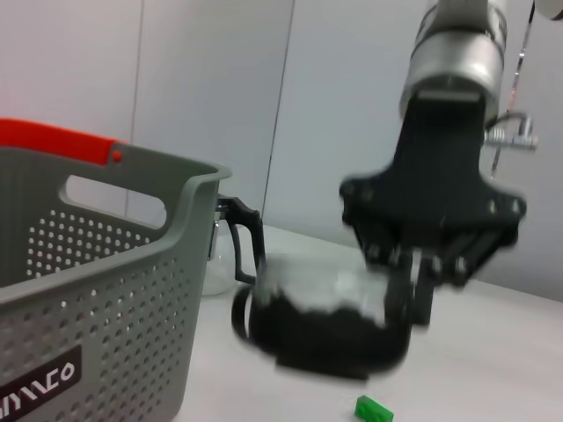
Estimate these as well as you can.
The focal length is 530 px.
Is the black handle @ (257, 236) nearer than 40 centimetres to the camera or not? nope
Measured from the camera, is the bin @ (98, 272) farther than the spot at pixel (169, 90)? nope
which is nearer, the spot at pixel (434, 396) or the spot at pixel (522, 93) the spot at pixel (434, 396)
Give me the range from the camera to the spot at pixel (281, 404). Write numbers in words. forty-five centimetres
